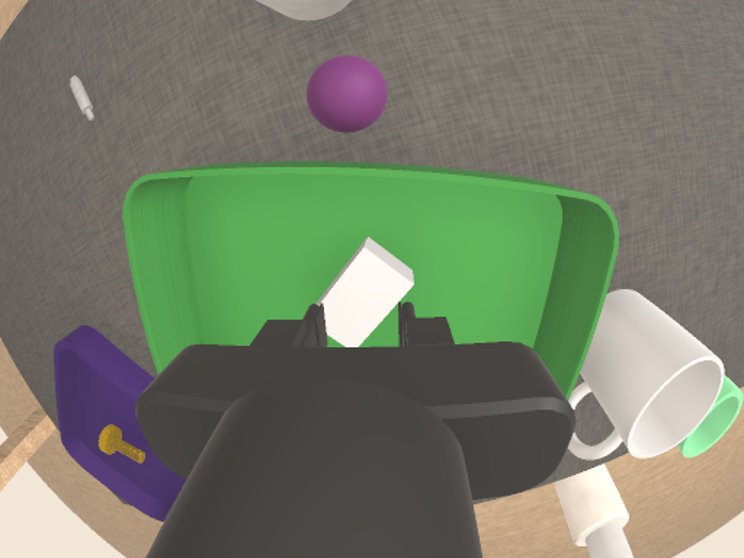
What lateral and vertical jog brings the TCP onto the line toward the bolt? 30.4cm left; 20.8cm down
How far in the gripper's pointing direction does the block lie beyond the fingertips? 3.4cm
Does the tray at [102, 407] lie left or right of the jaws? left
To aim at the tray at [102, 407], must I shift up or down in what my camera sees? down
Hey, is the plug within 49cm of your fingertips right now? yes
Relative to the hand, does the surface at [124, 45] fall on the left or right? left
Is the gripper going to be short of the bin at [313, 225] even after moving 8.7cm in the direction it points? no
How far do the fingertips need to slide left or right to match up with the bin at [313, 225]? 3.4cm left
